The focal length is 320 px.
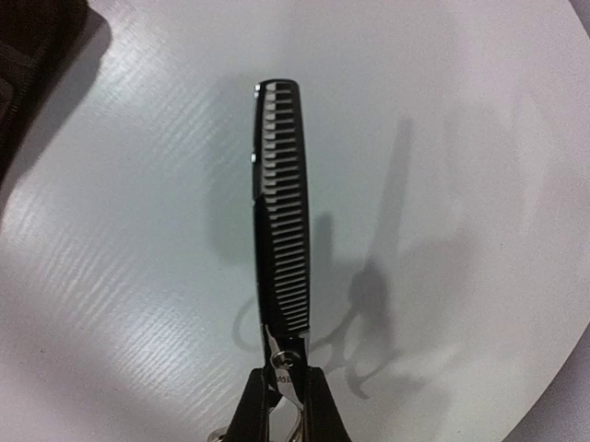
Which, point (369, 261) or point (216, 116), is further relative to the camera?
point (369, 261)

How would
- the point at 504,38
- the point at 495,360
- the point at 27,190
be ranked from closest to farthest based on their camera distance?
the point at 27,190 → the point at 504,38 → the point at 495,360

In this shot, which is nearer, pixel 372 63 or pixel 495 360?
pixel 372 63

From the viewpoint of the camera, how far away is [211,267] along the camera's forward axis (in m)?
0.14

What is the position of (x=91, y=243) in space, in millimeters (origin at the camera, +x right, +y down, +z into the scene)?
(-91, 10, 128)

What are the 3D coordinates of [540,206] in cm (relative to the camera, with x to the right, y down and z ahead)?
(18.6, -1.1, 17.9)

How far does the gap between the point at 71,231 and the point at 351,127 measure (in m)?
0.14

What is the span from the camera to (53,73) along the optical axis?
0.348 feet

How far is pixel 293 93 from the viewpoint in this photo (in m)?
0.07

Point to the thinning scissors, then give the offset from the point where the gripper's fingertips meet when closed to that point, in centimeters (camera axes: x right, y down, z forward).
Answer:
(281,230), offset (-0.2, -5.0, -1.8)

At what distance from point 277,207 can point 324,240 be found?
78 mm

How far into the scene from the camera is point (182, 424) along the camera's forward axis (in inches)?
5.99

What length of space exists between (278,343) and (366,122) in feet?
0.36

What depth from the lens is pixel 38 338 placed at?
0.13 meters

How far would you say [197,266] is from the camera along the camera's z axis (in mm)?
140

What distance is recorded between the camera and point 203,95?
0.418ft

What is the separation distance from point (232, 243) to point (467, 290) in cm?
14.7

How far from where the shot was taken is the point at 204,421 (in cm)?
15.4
